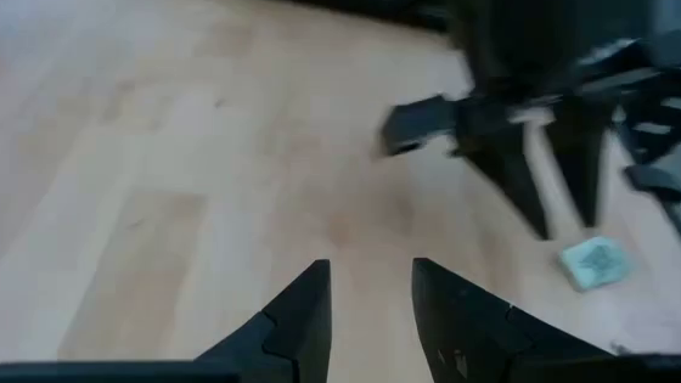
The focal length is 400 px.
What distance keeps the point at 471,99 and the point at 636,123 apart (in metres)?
0.479

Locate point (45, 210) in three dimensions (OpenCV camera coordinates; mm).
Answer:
(-173, 11, 225)

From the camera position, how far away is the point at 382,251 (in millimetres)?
256

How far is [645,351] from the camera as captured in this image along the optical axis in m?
0.247

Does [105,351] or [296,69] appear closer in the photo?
[105,351]

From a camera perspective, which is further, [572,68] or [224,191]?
[224,191]

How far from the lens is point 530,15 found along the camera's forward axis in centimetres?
19.3

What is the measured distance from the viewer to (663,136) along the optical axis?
56.8 cm

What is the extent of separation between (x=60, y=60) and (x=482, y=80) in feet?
1.056

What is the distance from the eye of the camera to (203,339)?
19.7 centimetres

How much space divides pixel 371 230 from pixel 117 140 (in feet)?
0.614

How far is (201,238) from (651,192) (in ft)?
1.262

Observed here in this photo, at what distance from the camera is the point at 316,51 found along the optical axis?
1.310ft

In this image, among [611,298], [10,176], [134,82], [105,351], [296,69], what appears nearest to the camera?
[105,351]

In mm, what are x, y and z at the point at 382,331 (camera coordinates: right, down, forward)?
(23, 79, 219)

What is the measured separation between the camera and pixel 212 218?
0.804 ft

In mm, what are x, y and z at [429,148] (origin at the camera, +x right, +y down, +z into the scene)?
(75, -36, 334)

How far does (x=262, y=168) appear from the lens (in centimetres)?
28.2

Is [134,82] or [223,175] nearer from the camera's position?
[223,175]

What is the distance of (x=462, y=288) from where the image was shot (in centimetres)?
8.4

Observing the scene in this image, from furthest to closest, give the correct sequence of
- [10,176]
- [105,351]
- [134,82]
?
[134,82] → [10,176] → [105,351]

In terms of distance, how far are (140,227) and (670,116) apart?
662 millimetres

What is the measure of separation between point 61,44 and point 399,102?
29.6 centimetres
